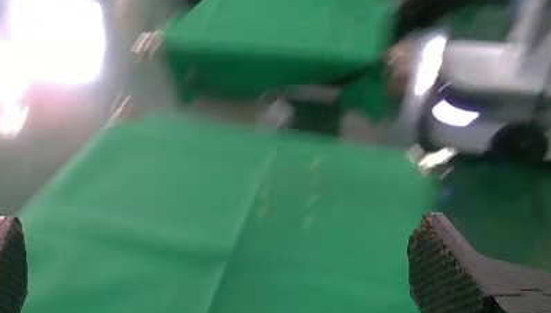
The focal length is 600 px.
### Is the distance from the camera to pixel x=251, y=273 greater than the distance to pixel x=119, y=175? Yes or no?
no

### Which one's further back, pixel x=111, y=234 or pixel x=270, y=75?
pixel x=270, y=75

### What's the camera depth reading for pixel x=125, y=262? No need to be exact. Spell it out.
eighty-three centimetres

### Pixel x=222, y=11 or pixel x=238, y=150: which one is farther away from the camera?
pixel x=222, y=11

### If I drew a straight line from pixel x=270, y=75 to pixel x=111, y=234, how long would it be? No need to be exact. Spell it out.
one hundred centimetres

